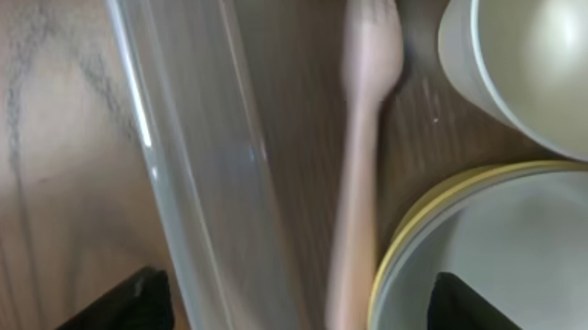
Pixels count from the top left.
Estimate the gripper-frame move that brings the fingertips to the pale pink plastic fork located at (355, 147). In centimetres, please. Go 2.5 centimetres right, 2.4 centimetres down and 11.8 centimetres forward.
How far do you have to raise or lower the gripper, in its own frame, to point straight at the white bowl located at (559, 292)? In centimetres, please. The up/down offset of the white bowl located at (559, 292) from the tool axis, in the gripper's frame, is 8.2 centimetres down.
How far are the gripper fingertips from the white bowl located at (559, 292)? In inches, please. It measures 6.6 inches.
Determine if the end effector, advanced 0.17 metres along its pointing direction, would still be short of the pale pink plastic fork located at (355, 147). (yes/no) No.
